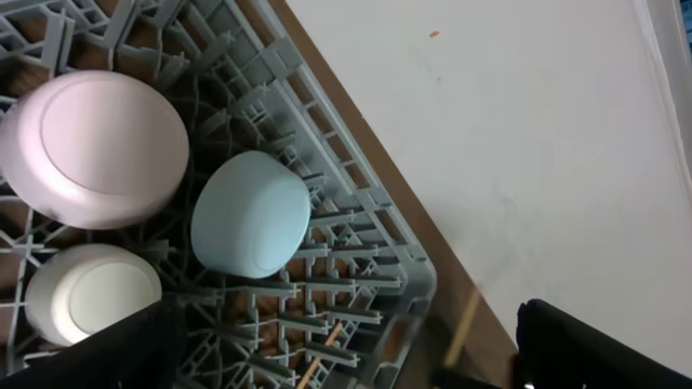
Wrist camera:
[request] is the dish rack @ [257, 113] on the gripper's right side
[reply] no
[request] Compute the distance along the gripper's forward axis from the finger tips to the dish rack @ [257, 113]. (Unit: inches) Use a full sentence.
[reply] The remaining forward travel before the fingers are even with the dish rack @ [257, 113] is 13.4 inches.
